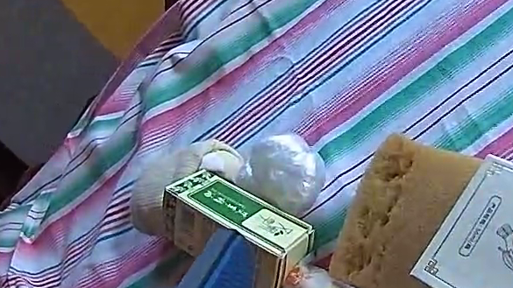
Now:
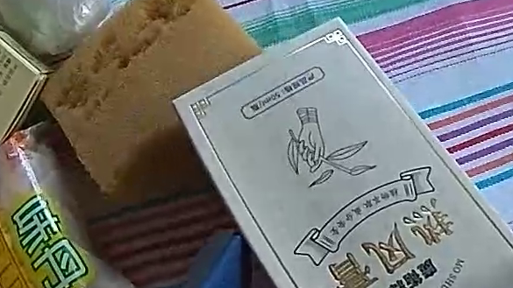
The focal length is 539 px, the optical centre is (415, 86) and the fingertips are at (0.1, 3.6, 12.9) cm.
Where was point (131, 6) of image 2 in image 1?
[367, 180]
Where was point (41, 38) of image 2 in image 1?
[285, 208]
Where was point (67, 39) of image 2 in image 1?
[301, 207]
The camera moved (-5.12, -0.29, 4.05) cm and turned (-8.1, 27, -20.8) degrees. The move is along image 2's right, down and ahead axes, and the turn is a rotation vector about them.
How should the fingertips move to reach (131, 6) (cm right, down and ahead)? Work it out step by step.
In image 1: (367, 180)
Lens distortion: too large to triangulate
Depth ≈ 15.9 cm
Right of the camera ≈ -9.4 cm
Down from the camera ≈ -2.6 cm
Offset = (right, down, depth) - fingertips = (-9.4, -2.6, 15.9) - (0.1, 3.6, 12.9) = (-9.5, -6.2, 3.0) cm
If I closed now, would that point be between the fingertips? no
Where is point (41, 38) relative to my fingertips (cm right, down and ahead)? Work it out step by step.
In image 1: (285, 208)
Lens distortion: too large to triangulate
Depth ≈ 15.3 cm
Right of the camera ≈ -12.9 cm
Down from the camera ≈ -1.7 cm
Offset = (right, down, depth) - fingertips = (-12.9, -1.7, 15.3) - (0.1, 3.6, 12.9) = (-13.0, -5.3, 2.4) cm
If I closed now, would that point be between the fingertips? no
